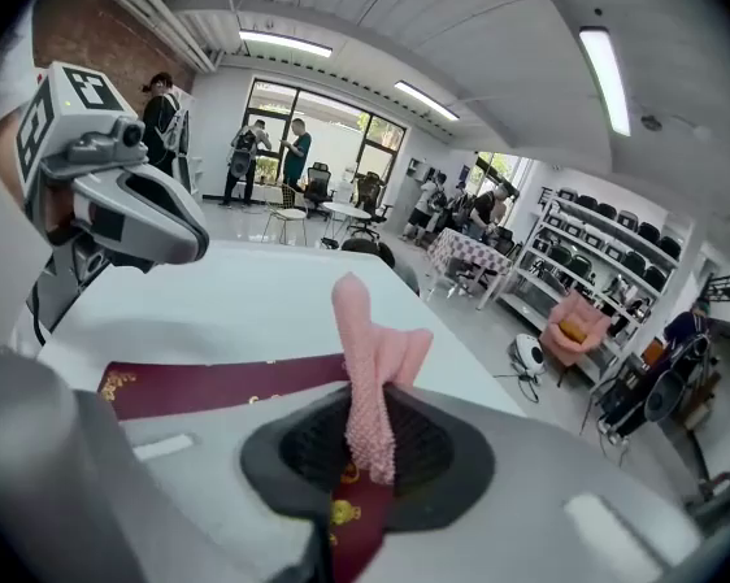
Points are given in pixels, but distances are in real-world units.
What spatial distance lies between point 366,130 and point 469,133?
2421mm

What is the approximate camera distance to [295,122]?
2803 millimetres

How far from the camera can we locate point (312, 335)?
0.874ft

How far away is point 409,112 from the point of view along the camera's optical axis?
348.7 centimetres

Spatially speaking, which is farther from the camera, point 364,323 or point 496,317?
point 496,317

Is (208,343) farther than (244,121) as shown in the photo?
No

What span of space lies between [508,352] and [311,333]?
2.351 m

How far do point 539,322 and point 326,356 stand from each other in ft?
11.777

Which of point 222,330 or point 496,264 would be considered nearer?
point 222,330

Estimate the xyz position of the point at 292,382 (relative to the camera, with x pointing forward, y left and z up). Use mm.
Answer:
(138, 55, -69)

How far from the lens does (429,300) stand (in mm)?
2374

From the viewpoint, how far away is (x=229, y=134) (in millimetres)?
2815

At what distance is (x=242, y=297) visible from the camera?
10.96 inches

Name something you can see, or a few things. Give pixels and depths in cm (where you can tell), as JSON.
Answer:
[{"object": "cloth", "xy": [376, 369]}, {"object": "maroon cover", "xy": [216, 383], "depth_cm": 11.8}]

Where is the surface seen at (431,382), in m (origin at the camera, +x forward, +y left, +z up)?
(0.248, -0.091, -0.126)

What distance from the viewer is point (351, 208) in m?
2.171

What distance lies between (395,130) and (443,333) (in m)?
5.429

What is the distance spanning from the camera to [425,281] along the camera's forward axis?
9.399ft
